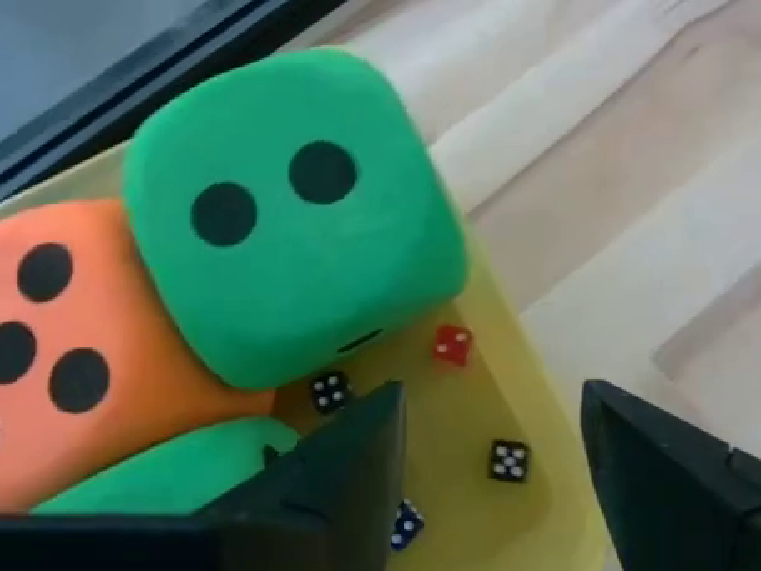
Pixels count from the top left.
the orange-red die at x=17, y=341 separation from fingertips (m) = 0.131
the translucent yellow tray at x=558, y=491 separation from fingertips (m) = 0.106
the green die at x=294, y=211 separation from fingertips (m) = 0.072
